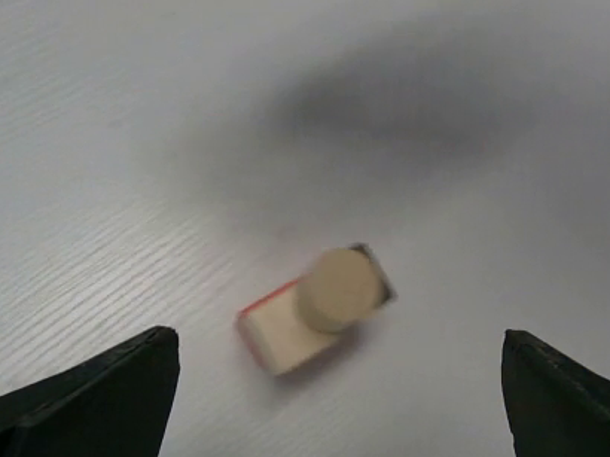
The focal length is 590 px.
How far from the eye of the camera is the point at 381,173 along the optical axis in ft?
1.089

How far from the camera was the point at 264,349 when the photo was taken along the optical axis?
243 mm

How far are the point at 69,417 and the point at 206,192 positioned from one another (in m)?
0.218

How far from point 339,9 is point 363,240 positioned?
140 millimetres

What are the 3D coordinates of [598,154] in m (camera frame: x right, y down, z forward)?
(0.190, -0.049, 0.367)

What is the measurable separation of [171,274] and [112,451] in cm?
18.6

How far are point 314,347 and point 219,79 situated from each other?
0.539 ft

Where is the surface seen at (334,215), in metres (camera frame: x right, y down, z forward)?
(0.016, -0.007, 0.319)

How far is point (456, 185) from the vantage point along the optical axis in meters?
0.339

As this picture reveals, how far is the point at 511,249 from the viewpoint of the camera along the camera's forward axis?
336mm

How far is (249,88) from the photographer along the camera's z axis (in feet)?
1.081

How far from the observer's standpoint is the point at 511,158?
0.352 m

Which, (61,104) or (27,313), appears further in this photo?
(61,104)

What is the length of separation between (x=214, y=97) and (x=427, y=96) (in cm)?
12.5

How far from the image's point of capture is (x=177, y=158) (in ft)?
1.019

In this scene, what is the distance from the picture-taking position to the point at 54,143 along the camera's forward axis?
300mm

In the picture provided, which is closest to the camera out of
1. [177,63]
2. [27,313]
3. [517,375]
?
[517,375]

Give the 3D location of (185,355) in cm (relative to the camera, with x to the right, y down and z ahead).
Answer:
(-5.8, 6.1, 28.5)

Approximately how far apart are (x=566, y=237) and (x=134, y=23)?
27.4 cm

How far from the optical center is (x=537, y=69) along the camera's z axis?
374mm

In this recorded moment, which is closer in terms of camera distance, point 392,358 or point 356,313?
point 356,313

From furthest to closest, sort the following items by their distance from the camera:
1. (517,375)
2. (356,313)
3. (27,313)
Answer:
(27,313) > (356,313) > (517,375)

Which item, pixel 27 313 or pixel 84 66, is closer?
pixel 27 313
